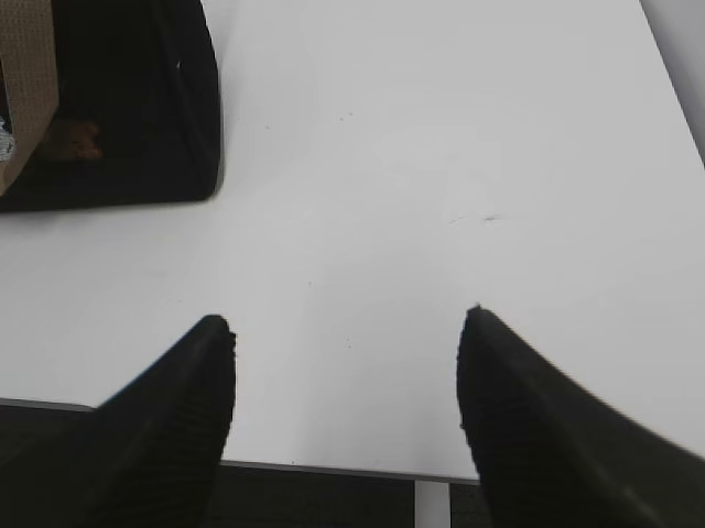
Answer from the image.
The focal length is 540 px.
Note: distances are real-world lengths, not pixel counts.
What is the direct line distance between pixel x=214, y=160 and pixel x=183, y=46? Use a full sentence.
Measured point to point, pixel x=214, y=160 and pixel x=183, y=46 are 7.9 cm apart.
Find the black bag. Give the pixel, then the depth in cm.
x=131, y=110, 33.2 cm
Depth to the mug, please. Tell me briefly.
I can't see the mug here.
